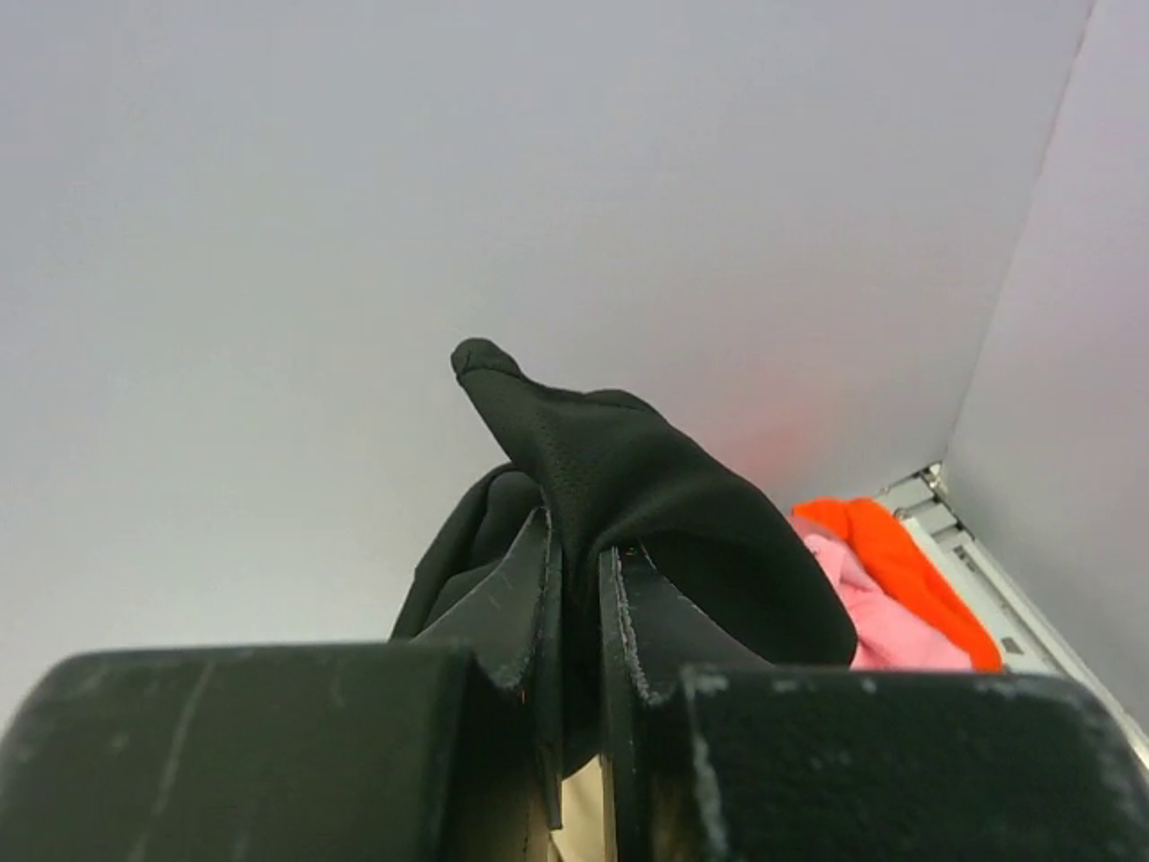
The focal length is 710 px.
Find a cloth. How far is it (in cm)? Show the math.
Position in the image: (864, 525)
Edges: (825, 500), (993, 643)
Span in pixels = √((993 - 825)² + (643 - 500)²) = 221 px
Physical span ≈ 13.9 cm
Distance from the camera = focal length × physical span / span in pixels = 710 × 13.9 / 221 = 44.7 cm
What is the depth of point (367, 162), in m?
0.267
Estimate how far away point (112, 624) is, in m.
0.397
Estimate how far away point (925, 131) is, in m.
0.347
